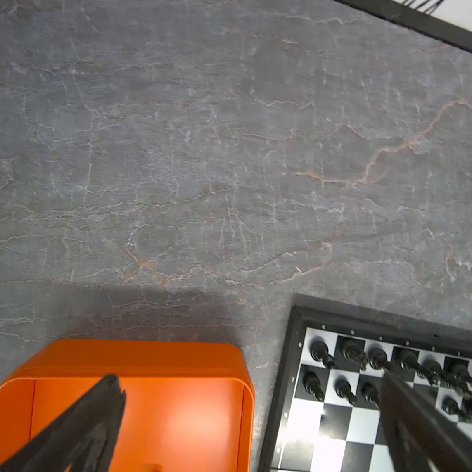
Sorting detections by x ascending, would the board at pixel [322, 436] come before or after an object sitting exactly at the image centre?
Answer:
after
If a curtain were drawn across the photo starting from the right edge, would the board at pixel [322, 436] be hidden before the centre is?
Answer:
yes
